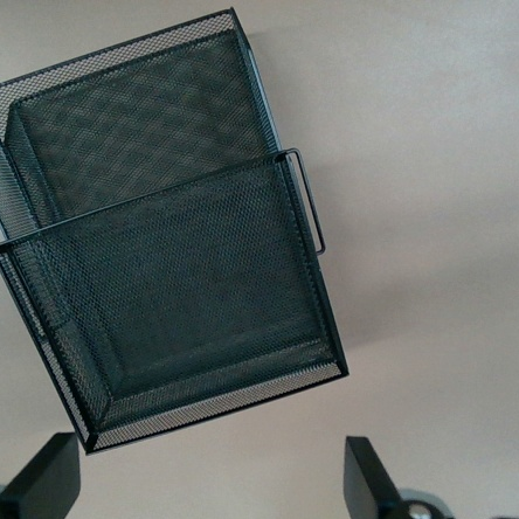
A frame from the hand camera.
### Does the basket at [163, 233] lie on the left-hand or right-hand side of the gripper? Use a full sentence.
The side of the gripper that the basket at [163, 233] is on is the left.

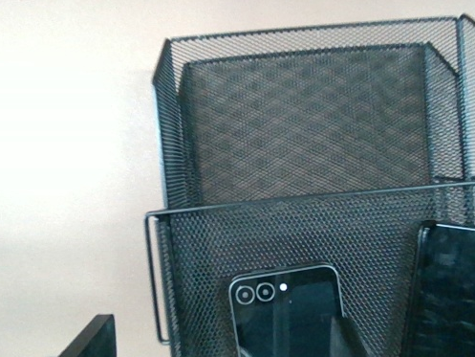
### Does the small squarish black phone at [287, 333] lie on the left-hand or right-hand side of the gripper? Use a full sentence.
The side of the gripper that the small squarish black phone at [287, 333] is on is the right.

